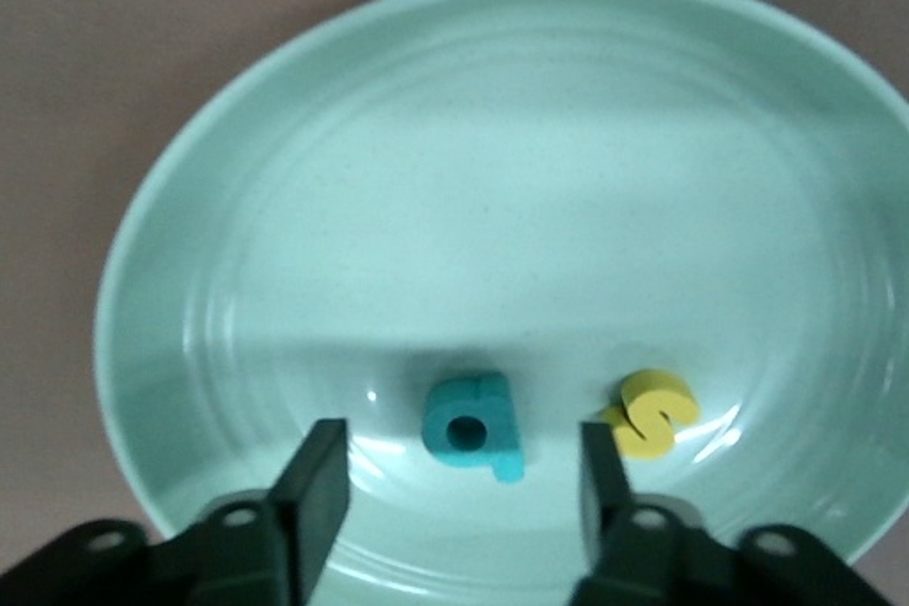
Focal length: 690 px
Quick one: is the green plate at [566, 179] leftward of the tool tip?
No.
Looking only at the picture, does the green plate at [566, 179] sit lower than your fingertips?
No.
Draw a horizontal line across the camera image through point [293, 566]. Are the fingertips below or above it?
Above.
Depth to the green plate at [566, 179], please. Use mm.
Roughly 158 millimetres.
